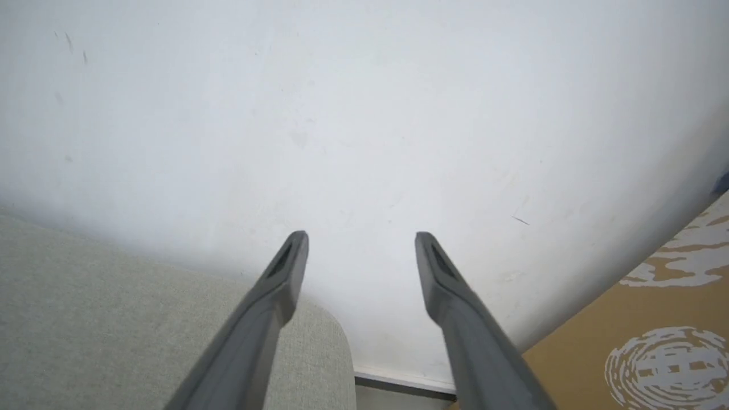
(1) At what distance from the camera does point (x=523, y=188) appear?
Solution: 445 millimetres.
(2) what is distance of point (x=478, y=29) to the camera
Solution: 316 millimetres.
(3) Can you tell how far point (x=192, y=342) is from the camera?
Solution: 294 millimetres.
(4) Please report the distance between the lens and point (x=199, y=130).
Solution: 360 millimetres.
